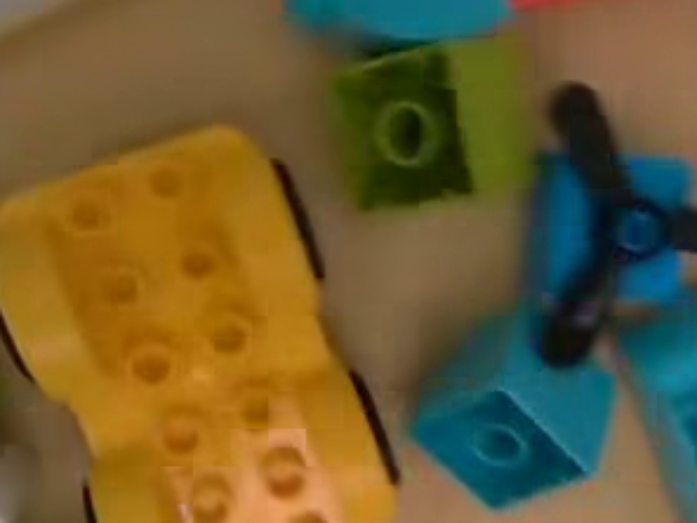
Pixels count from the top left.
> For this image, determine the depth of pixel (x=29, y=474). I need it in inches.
Roughly 8.1 in from the viewpoint.
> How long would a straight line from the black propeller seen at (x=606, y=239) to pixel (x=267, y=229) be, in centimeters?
roughly 7.3 cm
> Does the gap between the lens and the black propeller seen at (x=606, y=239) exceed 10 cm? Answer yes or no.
Yes
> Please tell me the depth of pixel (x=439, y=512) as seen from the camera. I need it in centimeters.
Its depth is about 22.4 cm.
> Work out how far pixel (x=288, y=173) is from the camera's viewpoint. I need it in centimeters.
Roughly 19.4 cm.
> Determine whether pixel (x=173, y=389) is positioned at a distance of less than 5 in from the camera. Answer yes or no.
No
